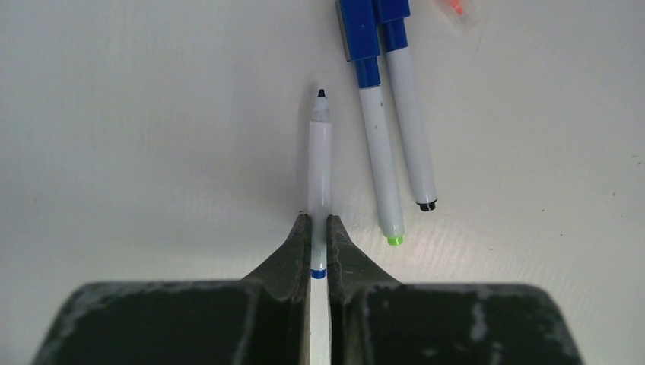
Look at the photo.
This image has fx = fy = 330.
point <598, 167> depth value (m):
0.160
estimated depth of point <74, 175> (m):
0.136
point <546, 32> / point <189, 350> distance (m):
0.175
